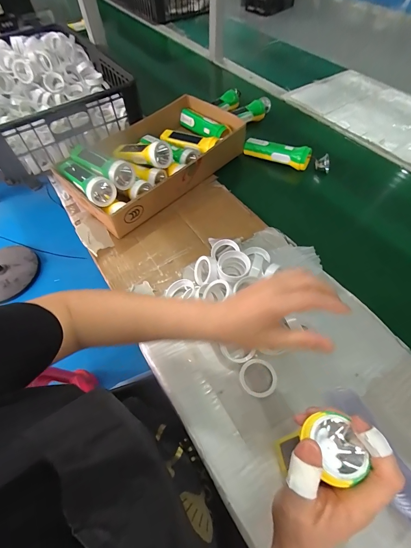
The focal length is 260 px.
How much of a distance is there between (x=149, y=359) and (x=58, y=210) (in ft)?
5.809

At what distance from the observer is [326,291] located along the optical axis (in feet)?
0.925

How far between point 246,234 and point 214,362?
29.1 centimetres

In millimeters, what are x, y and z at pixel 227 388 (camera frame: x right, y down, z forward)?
(32, 168, 383)

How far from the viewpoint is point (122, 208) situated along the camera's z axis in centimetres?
49.8

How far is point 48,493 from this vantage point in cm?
15.1

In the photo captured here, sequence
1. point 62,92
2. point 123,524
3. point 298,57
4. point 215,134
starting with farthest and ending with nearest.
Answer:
point 298,57 > point 62,92 > point 215,134 > point 123,524

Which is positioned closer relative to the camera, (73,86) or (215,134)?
(215,134)

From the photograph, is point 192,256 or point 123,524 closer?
point 123,524

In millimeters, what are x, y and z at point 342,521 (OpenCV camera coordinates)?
(105, 191, 200)

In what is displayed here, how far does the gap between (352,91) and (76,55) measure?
89.3 cm

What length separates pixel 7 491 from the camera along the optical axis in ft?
0.466

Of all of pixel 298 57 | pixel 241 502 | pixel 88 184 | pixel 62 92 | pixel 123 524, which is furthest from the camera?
pixel 298 57

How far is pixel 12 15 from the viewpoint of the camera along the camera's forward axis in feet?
4.014

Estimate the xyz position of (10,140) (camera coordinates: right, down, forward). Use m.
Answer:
(-0.463, -0.315, 0.624)

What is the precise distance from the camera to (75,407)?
21.7cm

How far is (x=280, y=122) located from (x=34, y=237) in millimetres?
1757

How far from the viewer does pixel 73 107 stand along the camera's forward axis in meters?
0.599

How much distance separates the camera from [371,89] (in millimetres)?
883

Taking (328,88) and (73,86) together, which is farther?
(328,88)

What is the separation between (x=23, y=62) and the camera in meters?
0.760

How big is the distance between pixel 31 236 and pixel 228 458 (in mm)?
2035

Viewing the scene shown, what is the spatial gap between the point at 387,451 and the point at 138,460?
19.6 cm
